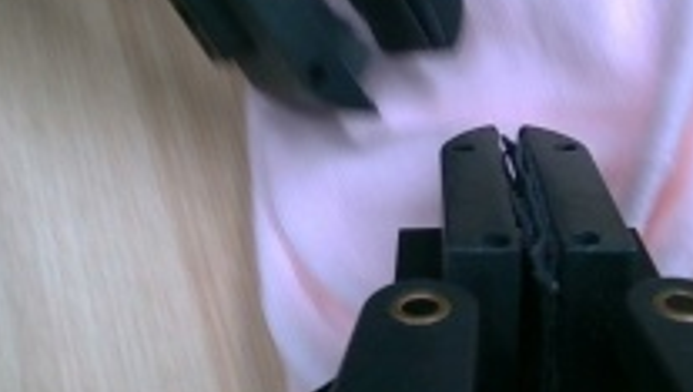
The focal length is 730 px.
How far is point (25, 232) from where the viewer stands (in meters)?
0.13

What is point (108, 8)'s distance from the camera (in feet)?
0.48

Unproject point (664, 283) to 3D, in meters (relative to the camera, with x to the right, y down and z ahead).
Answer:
(0.027, 0.008, 0.061)

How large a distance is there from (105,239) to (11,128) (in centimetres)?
2.8

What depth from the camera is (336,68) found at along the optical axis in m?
0.11

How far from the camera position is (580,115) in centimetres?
11.3

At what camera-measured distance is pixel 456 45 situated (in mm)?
116

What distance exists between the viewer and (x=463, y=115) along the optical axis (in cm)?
11.7

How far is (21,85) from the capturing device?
0.14 meters

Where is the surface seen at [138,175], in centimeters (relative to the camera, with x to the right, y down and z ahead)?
(-3.5, -0.4, 13.2)

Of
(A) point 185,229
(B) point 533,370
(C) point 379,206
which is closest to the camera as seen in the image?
(B) point 533,370

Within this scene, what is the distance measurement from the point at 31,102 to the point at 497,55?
0.274ft

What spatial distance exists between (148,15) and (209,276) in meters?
0.05

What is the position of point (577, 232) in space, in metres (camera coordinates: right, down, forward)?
(0.021, 0.003, 0.064)

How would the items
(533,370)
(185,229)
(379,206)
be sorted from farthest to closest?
(185,229) → (379,206) → (533,370)

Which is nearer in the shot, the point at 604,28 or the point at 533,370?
the point at 533,370

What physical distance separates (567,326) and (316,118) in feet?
0.21

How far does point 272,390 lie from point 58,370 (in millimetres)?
34

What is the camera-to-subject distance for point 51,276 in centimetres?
12.6

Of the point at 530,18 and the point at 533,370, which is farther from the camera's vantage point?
the point at 530,18

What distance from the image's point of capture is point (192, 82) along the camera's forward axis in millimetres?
139

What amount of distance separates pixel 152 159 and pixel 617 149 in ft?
0.26

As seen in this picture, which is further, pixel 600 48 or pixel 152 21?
pixel 152 21
